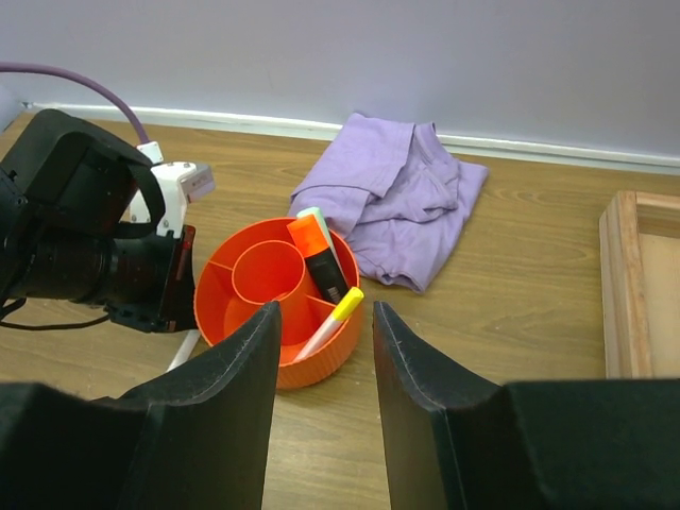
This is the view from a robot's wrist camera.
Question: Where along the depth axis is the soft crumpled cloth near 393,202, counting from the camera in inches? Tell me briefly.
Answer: The soft crumpled cloth near 393,202 sits about 18.9 inches away.

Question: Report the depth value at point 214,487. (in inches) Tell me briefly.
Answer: Maybe 2.9 inches.

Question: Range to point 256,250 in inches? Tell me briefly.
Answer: Estimated at 14.4 inches.

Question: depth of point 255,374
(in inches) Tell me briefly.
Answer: About 4.1 inches.

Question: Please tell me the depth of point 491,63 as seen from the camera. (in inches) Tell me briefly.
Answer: Somewhere near 19.1 inches.

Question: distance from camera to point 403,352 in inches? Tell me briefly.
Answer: 3.8 inches, roughly.

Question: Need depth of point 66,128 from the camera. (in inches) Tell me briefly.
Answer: I'd say 9.8 inches.

